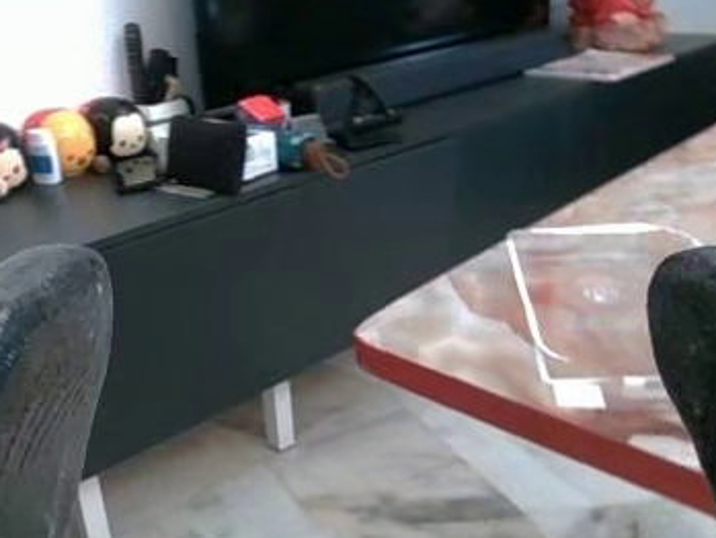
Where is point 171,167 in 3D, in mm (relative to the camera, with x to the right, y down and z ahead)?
(-268, -146, 1172)

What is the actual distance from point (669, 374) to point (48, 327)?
0.072m

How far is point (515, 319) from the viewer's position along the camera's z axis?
0.425 metres

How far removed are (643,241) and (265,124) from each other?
84.9cm

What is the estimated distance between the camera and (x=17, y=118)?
4.117 ft

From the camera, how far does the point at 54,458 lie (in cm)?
7.5

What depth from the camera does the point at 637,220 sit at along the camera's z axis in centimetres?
55.1

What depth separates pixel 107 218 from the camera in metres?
1.063

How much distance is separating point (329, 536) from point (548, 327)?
3.128 feet

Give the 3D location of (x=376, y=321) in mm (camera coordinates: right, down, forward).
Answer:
(8, 26, 431)

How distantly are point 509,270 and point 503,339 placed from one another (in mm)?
82

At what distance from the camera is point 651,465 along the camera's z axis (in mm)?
322

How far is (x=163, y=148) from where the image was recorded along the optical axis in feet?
4.141

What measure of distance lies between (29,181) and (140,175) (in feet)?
0.553

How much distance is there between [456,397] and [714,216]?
26.0cm

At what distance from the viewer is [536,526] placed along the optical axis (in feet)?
4.232

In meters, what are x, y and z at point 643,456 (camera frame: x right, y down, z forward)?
(0.104, 0.070, 0.324)

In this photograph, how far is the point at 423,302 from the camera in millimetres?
448
